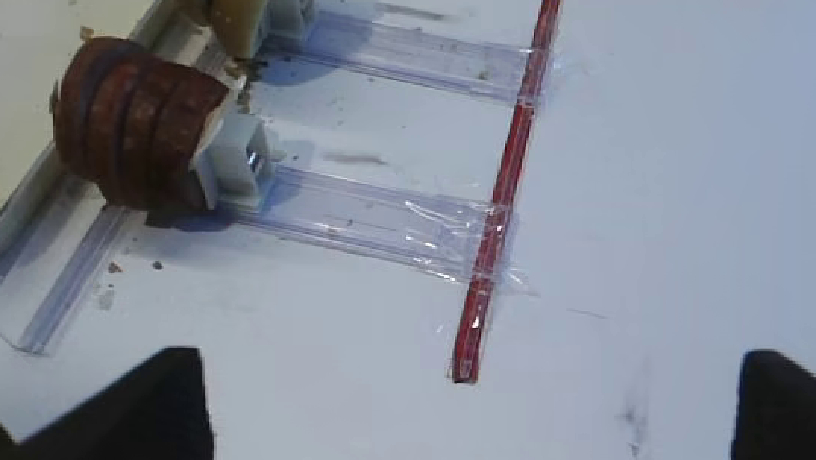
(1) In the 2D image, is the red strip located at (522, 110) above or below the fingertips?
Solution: In the 2D image, the red strip located at (522, 110) is above the fingertips.
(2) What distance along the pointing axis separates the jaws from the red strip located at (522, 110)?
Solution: Close to 26.6 centimeters.
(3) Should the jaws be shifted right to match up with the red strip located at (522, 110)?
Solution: Yep.
